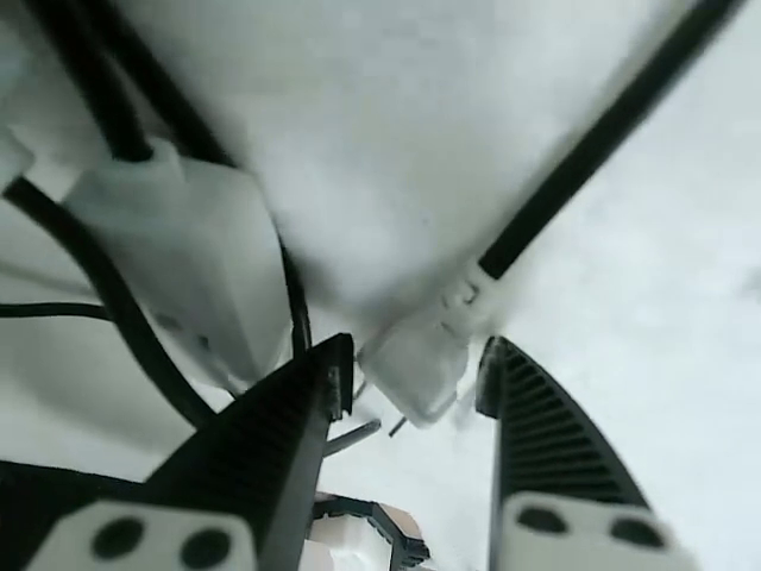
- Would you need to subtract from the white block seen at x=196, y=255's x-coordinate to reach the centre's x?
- no
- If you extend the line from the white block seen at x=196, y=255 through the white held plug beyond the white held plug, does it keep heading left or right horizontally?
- right
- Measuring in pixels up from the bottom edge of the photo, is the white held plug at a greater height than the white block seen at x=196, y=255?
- no
